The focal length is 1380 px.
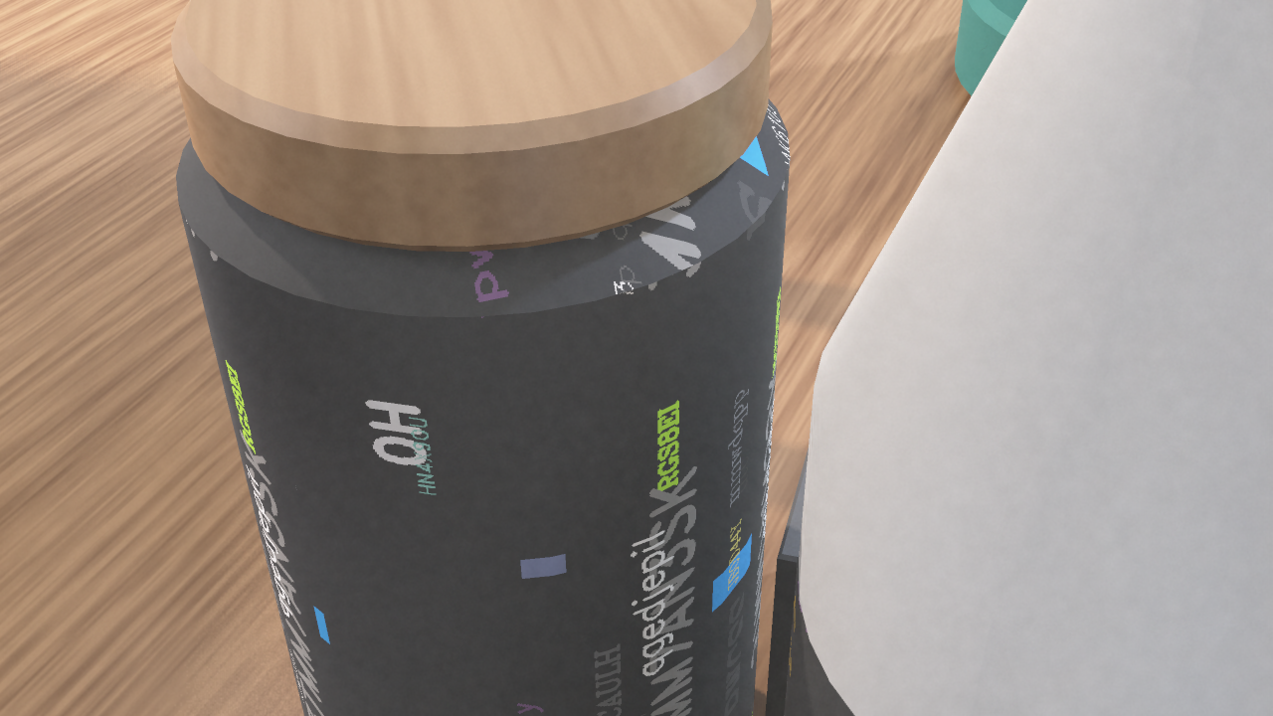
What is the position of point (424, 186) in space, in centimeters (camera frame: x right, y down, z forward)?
(-2.2, -1.8, 14.1)

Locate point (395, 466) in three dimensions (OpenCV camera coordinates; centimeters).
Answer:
(-2.8, 1.3, 16.2)

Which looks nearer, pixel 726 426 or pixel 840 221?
pixel 726 426

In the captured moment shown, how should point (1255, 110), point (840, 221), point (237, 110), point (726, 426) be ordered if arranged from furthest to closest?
point (840, 221), point (726, 426), point (237, 110), point (1255, 110)

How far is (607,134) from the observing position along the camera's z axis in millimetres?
142

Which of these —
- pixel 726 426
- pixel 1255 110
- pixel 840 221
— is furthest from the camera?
pixel 840 221

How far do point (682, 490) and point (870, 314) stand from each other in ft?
0.207

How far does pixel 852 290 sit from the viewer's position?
380mm

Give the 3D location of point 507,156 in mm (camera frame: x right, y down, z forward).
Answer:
(-13, -20, 140)

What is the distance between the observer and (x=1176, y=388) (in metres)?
0.094

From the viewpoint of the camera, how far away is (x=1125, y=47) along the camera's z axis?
0.092 meters

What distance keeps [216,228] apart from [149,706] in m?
0.146

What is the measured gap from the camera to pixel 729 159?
0.158m

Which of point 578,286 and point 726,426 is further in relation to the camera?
point 726,426

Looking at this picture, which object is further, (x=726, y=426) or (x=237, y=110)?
(x=726, y=426)

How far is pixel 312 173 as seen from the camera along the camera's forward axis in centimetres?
14.4

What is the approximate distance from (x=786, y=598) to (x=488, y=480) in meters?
0.095

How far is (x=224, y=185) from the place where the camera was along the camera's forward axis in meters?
0.155

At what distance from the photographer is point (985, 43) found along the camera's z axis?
449 millimetres

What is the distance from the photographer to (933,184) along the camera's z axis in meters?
0.112

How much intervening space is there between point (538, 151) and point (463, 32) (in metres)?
0.025

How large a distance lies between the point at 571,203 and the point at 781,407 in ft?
0.664
